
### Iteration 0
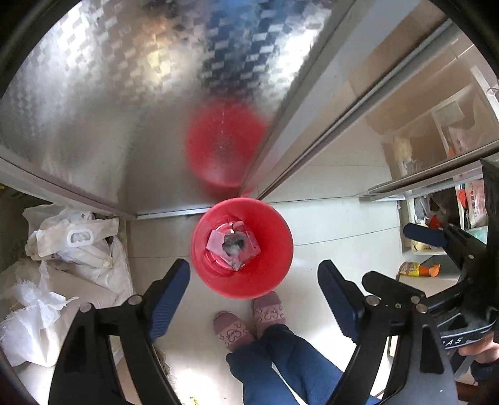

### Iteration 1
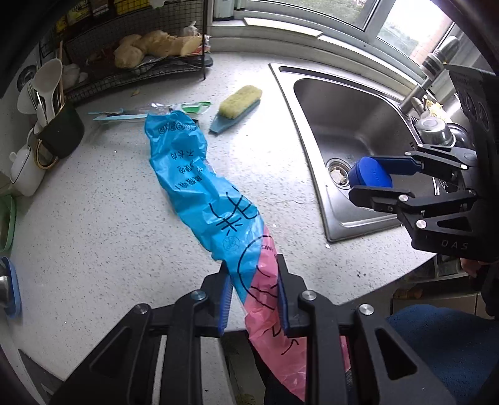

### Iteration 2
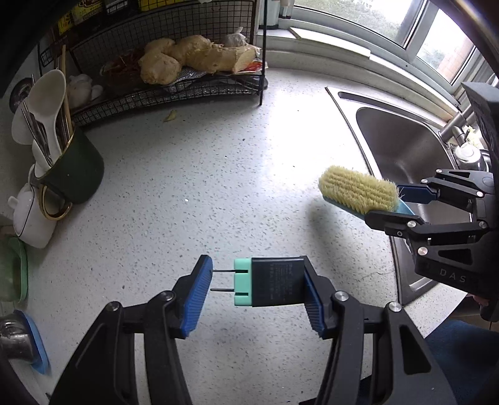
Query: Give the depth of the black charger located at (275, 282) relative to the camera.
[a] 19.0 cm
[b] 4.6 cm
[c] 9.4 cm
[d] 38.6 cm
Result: [c] 9.4 cm
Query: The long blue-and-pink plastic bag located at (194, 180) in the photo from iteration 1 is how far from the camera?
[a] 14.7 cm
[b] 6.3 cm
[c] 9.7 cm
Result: [c] 9.7 cm
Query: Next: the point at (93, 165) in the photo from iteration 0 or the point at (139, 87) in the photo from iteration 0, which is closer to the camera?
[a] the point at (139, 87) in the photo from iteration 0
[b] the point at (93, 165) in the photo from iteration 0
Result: [a] the point at (139, 87) in the photo from iteration 0
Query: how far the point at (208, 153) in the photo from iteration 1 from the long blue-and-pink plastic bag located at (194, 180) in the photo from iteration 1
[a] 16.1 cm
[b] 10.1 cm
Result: [a] 16.1 cm
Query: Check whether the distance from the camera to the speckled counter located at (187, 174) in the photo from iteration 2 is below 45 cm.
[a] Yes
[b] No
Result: [a] Yes
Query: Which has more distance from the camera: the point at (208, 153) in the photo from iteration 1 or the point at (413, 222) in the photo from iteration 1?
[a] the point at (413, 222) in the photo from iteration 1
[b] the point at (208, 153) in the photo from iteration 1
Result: [b] the point at (208, 153) in the photo from iteration 1
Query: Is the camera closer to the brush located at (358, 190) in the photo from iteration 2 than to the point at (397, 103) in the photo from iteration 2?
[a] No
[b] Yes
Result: [b] Yes
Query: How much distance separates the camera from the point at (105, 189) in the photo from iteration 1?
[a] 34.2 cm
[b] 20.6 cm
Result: [b] 20.6 cm
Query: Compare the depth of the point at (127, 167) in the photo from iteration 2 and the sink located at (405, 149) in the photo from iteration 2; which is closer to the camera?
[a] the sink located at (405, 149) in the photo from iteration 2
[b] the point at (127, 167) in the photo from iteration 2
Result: [b] the point at (127, 167) in the photo from iteration 2
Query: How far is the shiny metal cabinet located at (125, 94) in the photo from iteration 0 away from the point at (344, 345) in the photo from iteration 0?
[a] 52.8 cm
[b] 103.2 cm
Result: [b] 103.2 cm
